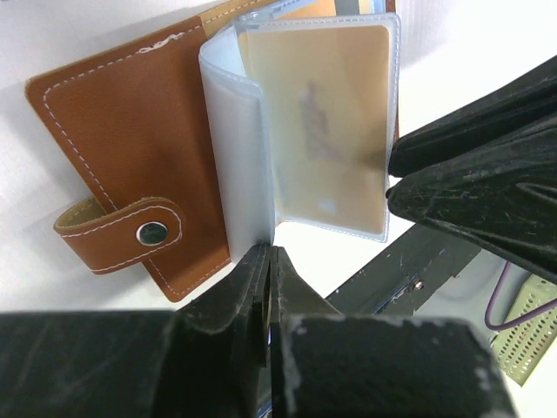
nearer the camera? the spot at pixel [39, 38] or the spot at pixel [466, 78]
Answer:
The spot at pixel [39, 38] is closer.
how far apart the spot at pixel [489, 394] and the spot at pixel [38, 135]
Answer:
Just about 127mm.
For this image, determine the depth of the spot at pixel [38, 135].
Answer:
The depth is 105mm.
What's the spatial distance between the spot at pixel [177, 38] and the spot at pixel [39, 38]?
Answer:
Looks like 40mm.
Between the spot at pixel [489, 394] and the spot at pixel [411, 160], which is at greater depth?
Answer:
The spot at pixel [411, 160] is farther.
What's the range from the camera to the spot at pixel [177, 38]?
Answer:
The spot at pixel [177, 38] sits about 115mm away.
